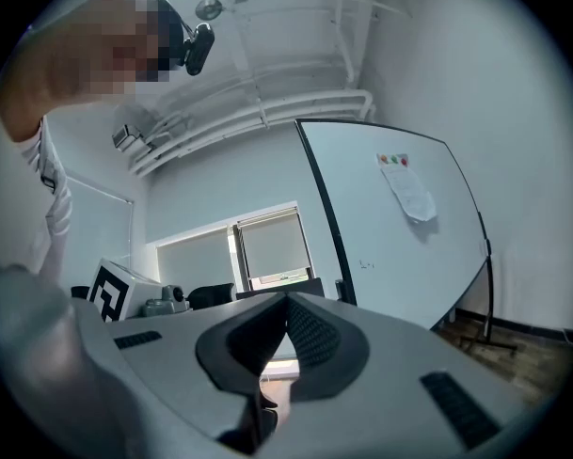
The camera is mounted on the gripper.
Q1. Report the depth value at the spot at (x=378, y=111).
A1. 1.45 m

Q2. Report the depth value at the spot at (x=213, y=243).
A2. 1.62 m

Q3. Report the depth value at the spot at (x=351, y=164).
A3. 0.42 m

